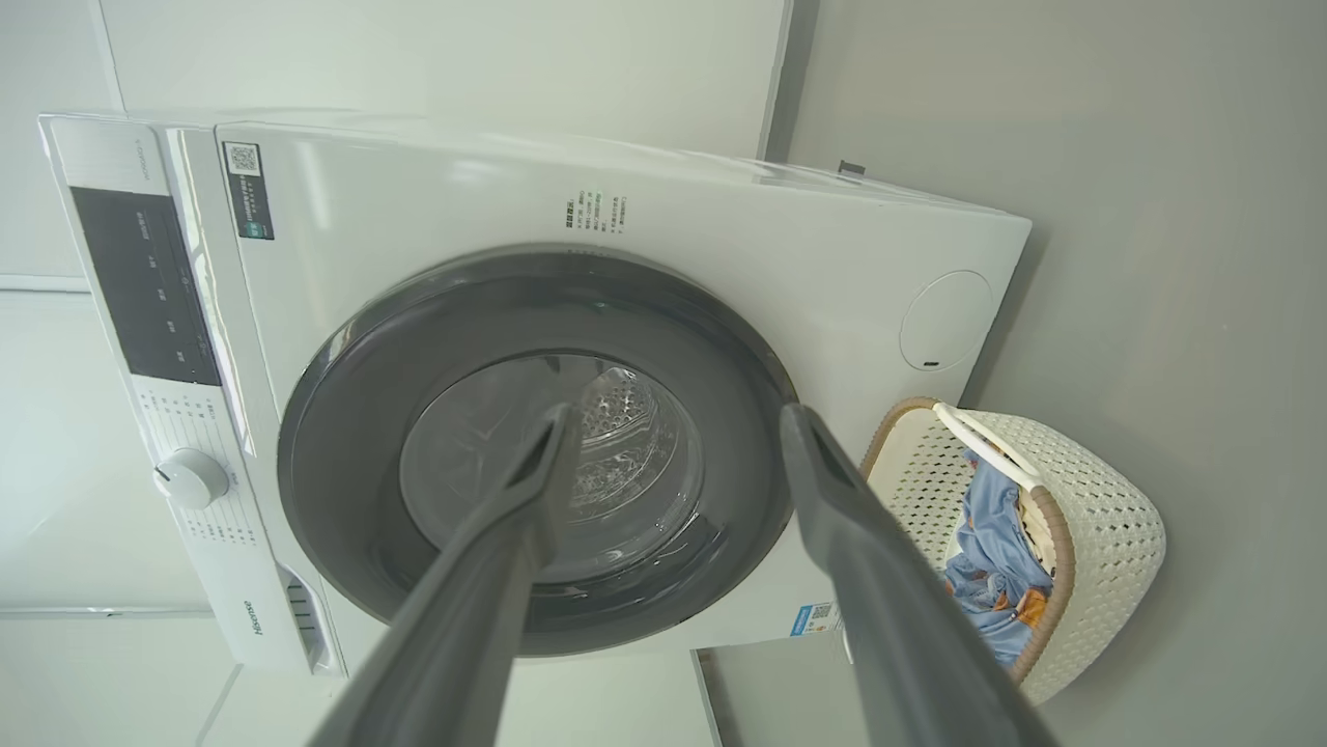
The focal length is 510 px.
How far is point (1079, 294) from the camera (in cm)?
45.9
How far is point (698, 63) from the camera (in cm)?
92.7
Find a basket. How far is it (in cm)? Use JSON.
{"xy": [1090, 509], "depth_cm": 34.7}
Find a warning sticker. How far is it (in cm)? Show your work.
Pixel: (596, 211)
Opposite edges: (566, 207), (626, 214)
Apparent size = sqrt((626 - 566)^2 + (214 - 207)^2) = 60 px
Real size: about 4.7 cm
Depth = focal length * real size / apparent size = 510 * 4.7 / 60 = 40.0 cm
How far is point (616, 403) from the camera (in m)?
0.522
